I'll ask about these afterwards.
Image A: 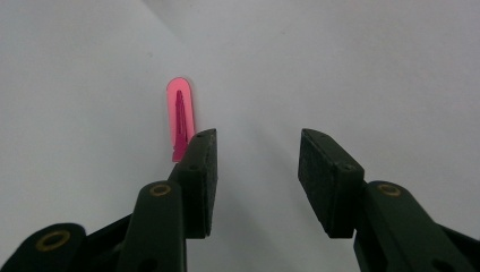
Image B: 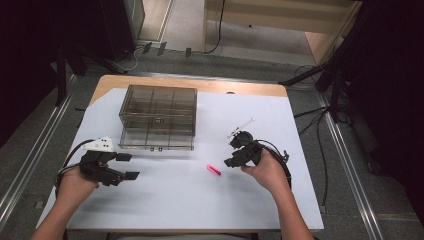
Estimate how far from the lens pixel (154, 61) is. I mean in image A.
6.2 inches.
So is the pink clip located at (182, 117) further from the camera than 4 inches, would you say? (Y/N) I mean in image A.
Y.
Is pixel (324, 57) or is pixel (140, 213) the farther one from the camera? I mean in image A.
Pixel (324, 57).
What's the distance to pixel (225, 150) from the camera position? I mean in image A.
5.8 inches.
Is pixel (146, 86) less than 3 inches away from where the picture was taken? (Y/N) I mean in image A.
N.
